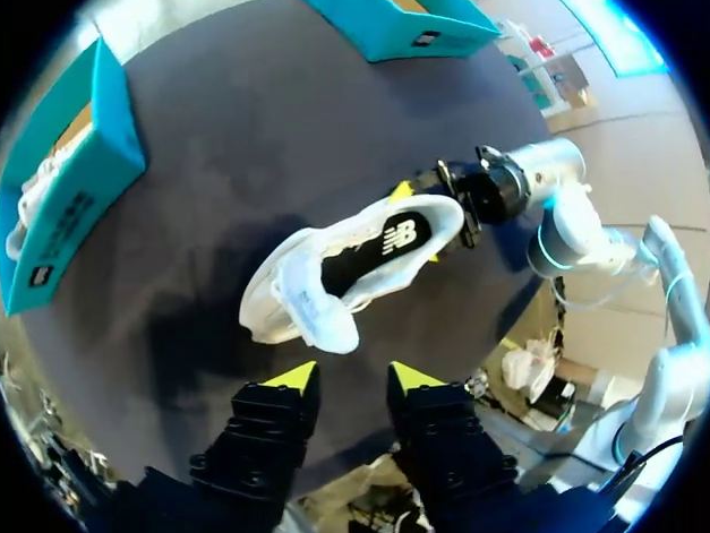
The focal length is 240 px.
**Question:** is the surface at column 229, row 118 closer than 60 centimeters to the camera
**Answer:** Yes

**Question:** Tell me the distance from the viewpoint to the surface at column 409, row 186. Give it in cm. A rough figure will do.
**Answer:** 29 centimeters

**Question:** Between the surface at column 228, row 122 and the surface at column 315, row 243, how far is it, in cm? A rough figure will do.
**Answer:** 23 centimeters

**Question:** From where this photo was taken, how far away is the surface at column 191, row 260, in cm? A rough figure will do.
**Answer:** 26 centimeters

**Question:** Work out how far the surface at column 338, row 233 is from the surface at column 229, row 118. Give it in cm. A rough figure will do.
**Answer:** 25 centimeters

